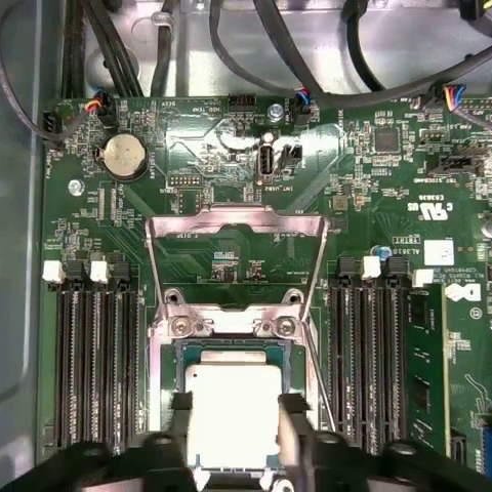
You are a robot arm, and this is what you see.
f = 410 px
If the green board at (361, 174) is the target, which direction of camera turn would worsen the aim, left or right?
left
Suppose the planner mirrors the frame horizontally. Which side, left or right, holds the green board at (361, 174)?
left
